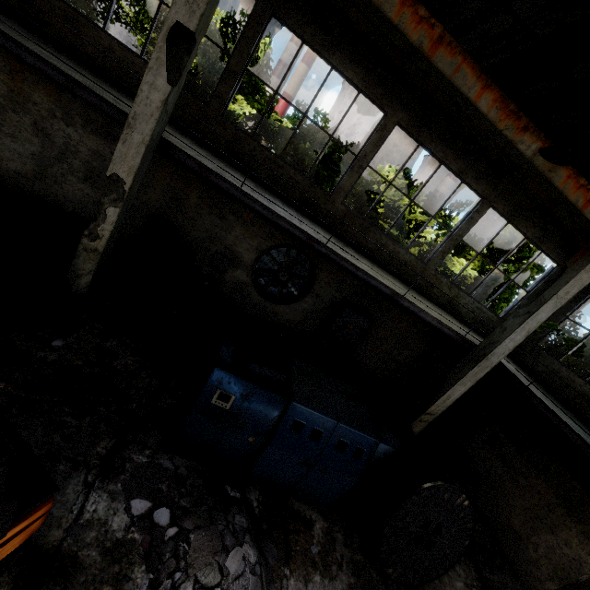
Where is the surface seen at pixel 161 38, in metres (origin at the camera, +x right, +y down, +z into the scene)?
(-2.19, -4.22, 4.85)

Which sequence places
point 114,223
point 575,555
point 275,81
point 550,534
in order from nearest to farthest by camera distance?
point 114,223, point 575,555, point 550,534, point 275,81

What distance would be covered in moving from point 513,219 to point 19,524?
12.6 meters

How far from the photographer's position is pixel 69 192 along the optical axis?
852cm

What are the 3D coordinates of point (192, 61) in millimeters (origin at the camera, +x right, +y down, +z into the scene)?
(-1850, -4205, 5309)

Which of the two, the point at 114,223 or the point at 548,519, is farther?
the point at 548,519

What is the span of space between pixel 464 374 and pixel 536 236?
18.2 ft

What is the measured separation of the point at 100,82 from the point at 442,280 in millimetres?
11208

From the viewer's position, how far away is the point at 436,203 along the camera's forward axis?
1573 centimetres

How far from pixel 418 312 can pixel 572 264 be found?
3844 millimetres

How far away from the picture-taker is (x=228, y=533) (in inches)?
169

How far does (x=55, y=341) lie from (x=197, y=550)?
4416 millimetres

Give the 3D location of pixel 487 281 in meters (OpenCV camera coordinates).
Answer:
(13.21, -0.92, 20.28)

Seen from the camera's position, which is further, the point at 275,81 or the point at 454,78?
the point at 275,81

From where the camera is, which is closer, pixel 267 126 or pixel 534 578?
pixel 534 578

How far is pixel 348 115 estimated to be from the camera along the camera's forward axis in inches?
2803

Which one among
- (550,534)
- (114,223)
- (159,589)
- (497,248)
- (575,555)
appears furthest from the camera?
(497,248)

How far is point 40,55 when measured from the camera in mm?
5250

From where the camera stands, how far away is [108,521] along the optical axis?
3994 millimetres

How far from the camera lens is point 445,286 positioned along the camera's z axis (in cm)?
1049

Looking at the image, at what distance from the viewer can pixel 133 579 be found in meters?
3.69

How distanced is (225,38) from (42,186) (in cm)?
1290

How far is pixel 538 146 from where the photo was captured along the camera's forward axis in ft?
19.3
